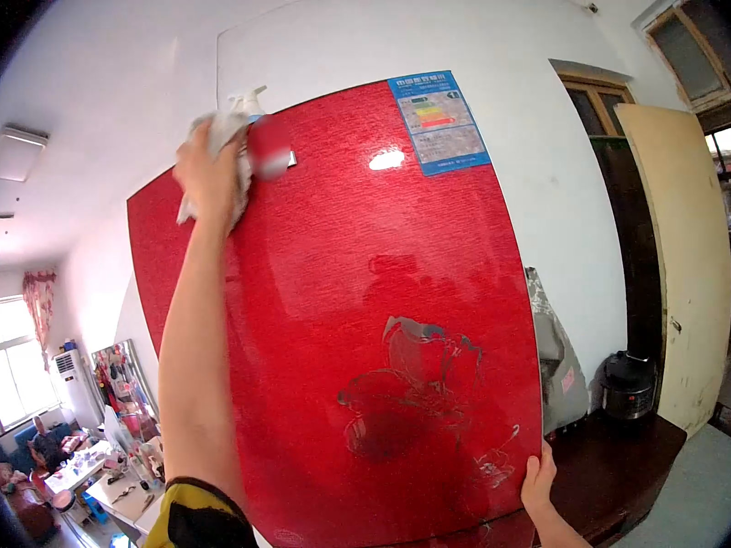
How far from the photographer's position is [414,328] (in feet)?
1.132

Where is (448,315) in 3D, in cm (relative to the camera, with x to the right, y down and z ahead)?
(10.4, 5.2, 34.0)

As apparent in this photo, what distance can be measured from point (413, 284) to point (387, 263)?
0.132ft

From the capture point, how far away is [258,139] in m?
0.357

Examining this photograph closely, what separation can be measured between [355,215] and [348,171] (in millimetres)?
60

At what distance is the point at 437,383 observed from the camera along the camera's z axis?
1.127ft

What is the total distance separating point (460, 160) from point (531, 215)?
5.295 ft

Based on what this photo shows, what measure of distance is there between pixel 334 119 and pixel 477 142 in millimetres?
196

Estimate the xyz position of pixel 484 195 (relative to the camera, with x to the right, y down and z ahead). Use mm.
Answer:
(154, -103, 333)

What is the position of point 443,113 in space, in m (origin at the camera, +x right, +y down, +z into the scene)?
(0.104, -0.221, 0.329)

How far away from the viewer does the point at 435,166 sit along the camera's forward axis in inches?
13.18

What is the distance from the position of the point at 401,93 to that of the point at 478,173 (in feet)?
0.510

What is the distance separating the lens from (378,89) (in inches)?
13.30

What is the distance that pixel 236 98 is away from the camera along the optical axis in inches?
18.84

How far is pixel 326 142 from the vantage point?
0.346m

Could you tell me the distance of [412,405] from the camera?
1.136 ft

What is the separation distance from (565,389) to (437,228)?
1.075 ft

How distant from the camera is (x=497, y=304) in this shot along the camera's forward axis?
0.334m
